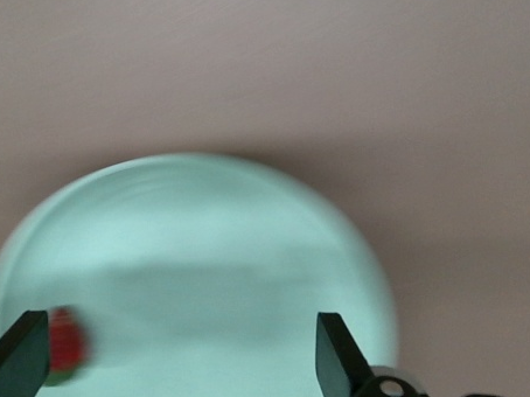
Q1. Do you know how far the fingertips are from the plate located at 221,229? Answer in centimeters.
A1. 7.5 cm from the fingertips.

